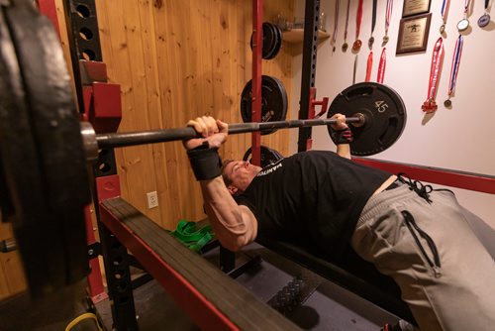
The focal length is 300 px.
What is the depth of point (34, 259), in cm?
49.1
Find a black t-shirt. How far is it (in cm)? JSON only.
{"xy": [311, 200], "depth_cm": 116.6}
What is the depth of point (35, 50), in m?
0.465
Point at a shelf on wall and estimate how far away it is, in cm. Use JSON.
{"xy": [300, 36], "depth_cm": 259.1}
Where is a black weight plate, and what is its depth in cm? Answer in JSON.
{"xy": [374, 114], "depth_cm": 169.7}
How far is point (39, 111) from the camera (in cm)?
46.5
